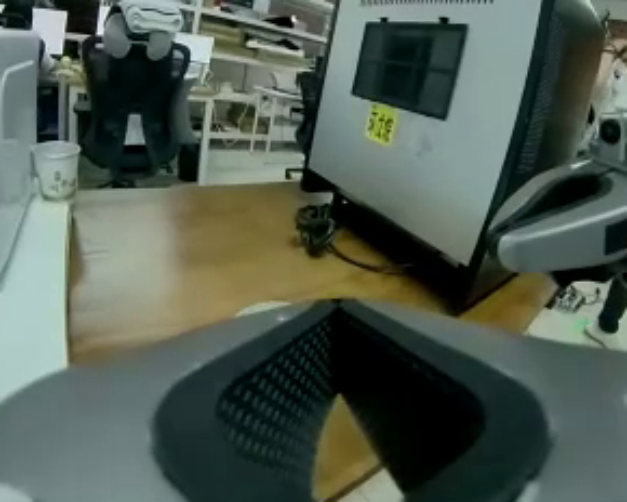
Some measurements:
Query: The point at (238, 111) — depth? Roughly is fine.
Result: 134 inches
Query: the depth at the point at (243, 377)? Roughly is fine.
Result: 3 inches
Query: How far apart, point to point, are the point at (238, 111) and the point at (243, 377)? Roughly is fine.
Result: 149 inches
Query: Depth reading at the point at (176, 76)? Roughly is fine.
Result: 55 inches
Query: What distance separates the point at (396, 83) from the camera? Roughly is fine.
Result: 18 inches
